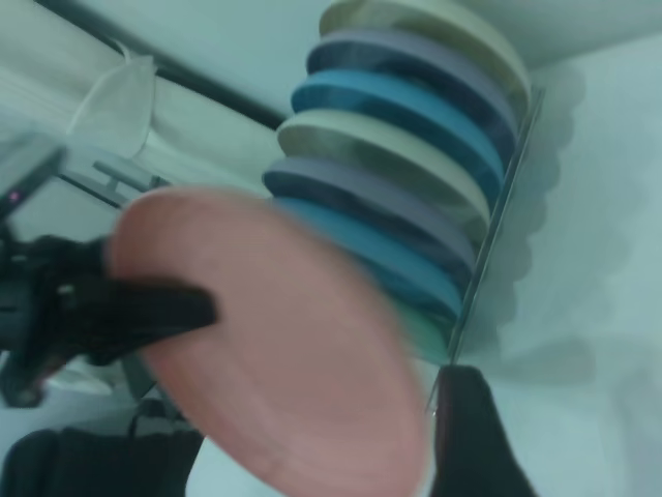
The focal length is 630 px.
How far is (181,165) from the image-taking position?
98.7 cm

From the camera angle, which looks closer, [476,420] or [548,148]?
[476,420]

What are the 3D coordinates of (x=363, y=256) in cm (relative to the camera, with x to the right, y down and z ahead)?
(2.5, 0.2, 40.6)

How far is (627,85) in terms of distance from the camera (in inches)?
18.07

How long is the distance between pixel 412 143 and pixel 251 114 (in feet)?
2.009

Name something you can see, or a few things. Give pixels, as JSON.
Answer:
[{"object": "pink plate", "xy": [279, 352]}]

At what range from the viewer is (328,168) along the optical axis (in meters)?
0.415

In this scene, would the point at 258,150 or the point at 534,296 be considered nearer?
the point at 534,296

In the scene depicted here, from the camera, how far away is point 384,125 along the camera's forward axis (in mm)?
419

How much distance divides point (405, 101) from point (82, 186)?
1.726m

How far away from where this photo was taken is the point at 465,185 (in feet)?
1.412

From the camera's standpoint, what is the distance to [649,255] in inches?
15.55

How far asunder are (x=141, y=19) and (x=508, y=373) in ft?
2.181

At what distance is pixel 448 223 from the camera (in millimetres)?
426

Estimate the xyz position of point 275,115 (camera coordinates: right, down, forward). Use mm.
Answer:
(-76, -211, 960)

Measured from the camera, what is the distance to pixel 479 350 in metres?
0.493

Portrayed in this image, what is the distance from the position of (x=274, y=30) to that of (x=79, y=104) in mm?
347
